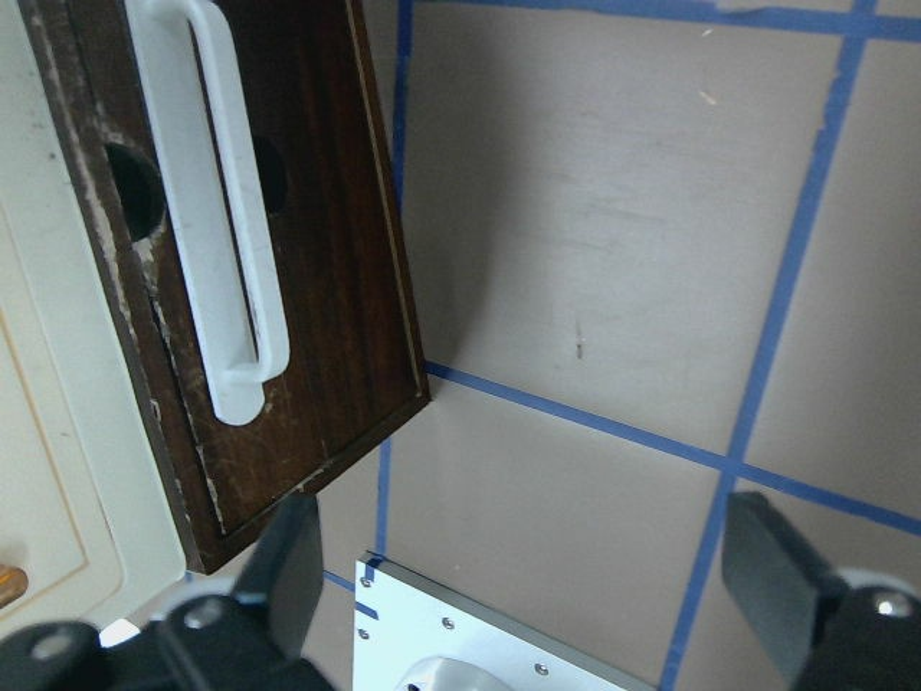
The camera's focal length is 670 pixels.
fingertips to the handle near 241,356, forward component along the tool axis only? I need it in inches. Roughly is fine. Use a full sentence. Projected onto the approach axis, the distance from the fingertips to the handle near 241,356 comes to 6 inches.
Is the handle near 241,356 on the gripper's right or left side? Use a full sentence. The handle near 241,356 lies to the gripper's left.
